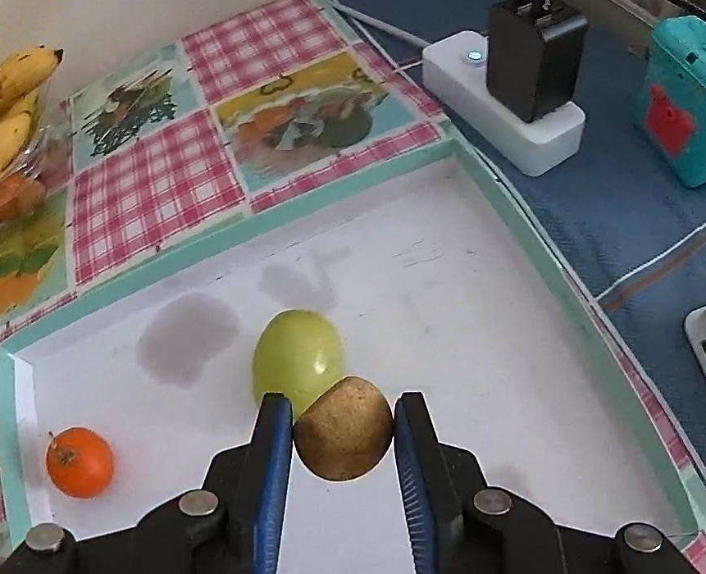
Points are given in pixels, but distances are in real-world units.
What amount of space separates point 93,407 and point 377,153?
0.22 meters

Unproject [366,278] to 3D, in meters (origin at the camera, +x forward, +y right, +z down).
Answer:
(0.255, 0.007, -0.004)

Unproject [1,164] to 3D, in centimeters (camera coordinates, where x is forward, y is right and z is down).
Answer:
(29.1, -25.4, -8.8)

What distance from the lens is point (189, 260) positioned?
0.25 meters

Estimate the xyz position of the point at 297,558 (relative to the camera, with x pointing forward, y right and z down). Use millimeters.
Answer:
(195, -23, 118)

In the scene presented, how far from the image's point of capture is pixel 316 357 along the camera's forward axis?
7.99 inches

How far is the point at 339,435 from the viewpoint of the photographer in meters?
0.11

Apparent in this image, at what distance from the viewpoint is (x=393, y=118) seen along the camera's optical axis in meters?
0.30

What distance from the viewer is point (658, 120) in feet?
0.85

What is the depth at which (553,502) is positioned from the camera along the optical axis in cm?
19.1

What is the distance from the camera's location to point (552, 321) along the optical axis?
226mm

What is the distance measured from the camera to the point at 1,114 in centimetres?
30.0

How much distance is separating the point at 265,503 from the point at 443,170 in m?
0.22

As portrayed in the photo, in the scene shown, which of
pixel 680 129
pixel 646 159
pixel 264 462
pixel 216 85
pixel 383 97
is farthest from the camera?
pixel 216 85

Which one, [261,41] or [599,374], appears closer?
[599,374]

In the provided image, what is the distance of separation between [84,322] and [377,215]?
17.5 cm

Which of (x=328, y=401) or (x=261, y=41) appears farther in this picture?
(x=261, y=41)

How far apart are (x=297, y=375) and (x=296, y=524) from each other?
0.07m

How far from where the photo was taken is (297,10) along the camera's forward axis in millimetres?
397

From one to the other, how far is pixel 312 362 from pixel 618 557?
0.15m

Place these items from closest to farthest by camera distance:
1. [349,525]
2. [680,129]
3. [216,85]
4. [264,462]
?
1. [264,462]
2. [349,525]
3. [680,129]
4. [216,85]

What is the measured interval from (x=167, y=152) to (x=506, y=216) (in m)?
0.24

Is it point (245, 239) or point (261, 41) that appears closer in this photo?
point (245, 239)
